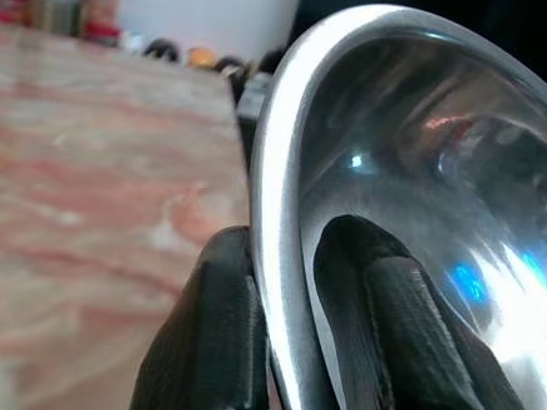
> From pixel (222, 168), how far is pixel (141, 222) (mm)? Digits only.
162
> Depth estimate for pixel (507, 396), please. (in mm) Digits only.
61
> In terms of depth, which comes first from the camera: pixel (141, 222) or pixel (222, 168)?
pixel (141, 222)
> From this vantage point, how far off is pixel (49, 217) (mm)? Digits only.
337
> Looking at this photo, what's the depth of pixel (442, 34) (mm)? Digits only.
142
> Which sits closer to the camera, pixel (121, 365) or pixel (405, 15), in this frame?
pixel (405, 15)
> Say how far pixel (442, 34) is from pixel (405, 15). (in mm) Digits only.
14
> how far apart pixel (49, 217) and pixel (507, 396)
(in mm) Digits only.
329
